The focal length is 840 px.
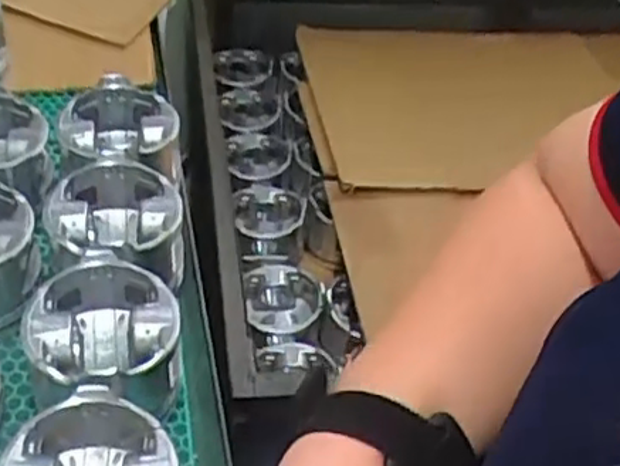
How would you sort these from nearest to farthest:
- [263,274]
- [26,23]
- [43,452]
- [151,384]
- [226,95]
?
[43,452] < [151,384] < [26,23] < [263,274] < [226,95]

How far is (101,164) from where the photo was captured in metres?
0.687

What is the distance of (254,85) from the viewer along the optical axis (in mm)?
1850

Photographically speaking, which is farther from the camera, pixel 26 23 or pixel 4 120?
pixel 26 23

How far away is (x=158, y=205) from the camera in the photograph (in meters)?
0.665

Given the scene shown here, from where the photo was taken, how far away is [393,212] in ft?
4.194

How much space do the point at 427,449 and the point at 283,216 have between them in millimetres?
1024

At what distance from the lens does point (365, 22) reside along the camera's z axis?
8.395 feet

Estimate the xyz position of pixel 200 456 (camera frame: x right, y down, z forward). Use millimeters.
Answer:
(-77, 158, 590)

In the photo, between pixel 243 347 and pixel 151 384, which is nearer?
pixel 151 384

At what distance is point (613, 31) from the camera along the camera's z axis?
2.128m

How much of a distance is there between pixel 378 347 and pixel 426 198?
0.913 metres

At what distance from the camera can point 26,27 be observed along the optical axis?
1.036 metres

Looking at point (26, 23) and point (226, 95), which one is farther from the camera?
point (226, 95)

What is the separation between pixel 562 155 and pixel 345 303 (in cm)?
77.5

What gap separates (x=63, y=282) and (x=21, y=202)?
104 millimetres

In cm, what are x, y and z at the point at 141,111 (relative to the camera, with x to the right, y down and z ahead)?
(-16.2, -11.7, 79.9)

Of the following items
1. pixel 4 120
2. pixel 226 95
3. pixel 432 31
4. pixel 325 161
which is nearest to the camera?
pixel 4 120

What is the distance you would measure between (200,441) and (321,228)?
71.4 centimetres

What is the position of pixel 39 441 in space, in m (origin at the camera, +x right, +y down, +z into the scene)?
(-0.163, 0.125, 0.497)

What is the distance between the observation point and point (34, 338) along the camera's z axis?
21.38 inches

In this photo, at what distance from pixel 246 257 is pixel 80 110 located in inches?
18.69

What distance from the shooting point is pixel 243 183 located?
1.338 m
